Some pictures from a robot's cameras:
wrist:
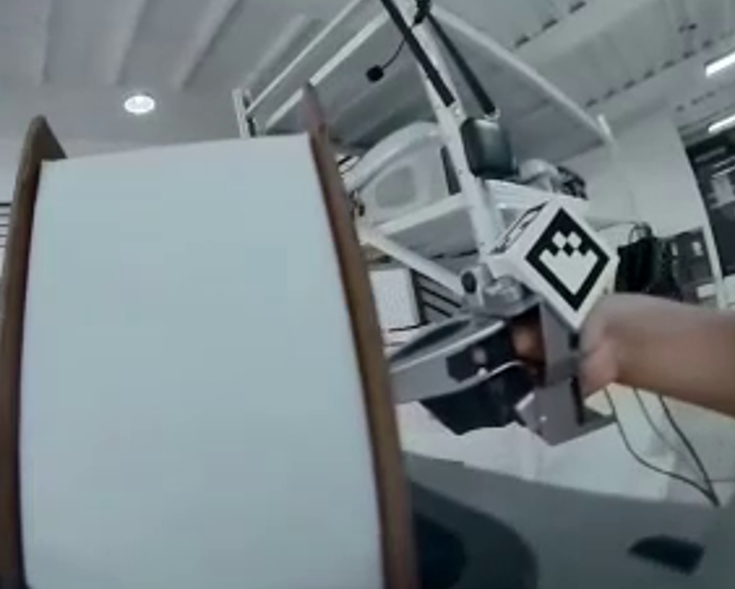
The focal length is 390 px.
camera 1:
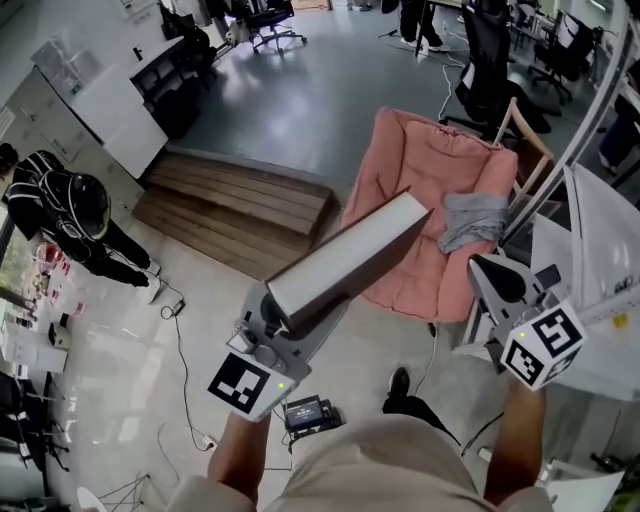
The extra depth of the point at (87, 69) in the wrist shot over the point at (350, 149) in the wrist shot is 275 centimetres.
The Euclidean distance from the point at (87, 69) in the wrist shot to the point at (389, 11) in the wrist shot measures 601 centimetres.
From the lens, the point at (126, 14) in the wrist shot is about 356 centimetres away.
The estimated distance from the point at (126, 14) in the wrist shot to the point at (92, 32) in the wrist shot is 60 centimetres.
